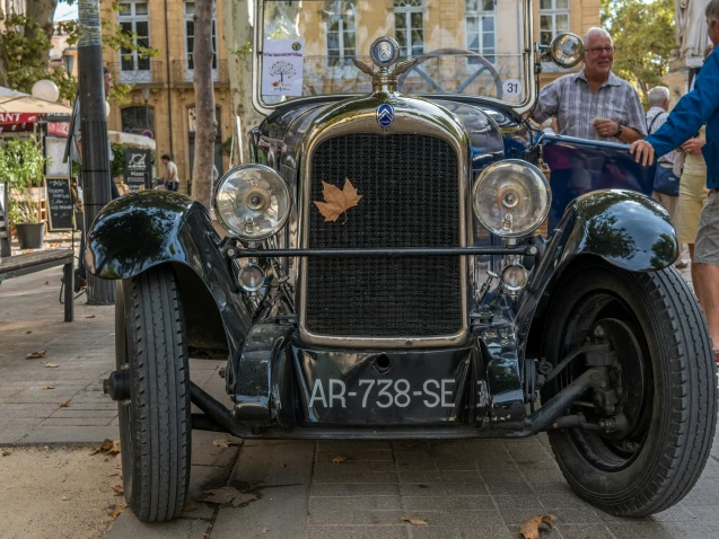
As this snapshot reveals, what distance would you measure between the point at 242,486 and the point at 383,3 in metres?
2.53

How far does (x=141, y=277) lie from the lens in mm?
3202

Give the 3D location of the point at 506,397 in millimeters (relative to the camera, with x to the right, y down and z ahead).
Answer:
(486, 424, 3081)

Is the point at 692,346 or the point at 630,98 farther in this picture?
the point at 630,98

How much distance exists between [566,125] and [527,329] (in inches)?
116

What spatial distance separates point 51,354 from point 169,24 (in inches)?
1386

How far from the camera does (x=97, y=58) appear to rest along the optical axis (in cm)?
837

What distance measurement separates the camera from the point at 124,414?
350 centimetres

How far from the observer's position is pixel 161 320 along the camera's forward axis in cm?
312

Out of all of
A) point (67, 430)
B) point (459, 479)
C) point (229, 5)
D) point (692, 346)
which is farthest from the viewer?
point (229, 5)

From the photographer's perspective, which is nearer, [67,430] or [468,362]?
[468,362]

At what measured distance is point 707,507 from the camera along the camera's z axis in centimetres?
334

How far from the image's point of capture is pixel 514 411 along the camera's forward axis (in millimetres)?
3081

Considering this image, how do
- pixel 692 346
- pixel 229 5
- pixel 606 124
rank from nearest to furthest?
pixel 692 346 < pixel 606 124 < pixel 229 5

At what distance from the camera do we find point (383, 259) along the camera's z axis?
3327mm

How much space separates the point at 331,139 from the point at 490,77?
5.13ft

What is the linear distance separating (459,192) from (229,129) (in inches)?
1469

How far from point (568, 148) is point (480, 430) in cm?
237

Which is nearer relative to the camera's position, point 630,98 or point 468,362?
point 468,362

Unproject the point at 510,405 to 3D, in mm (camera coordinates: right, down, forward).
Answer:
(500, 450, 3077)

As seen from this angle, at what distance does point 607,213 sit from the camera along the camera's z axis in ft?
10.7

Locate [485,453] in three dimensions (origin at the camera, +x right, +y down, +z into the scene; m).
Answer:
(0.55, 0.80, 4.04)

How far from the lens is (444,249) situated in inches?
128
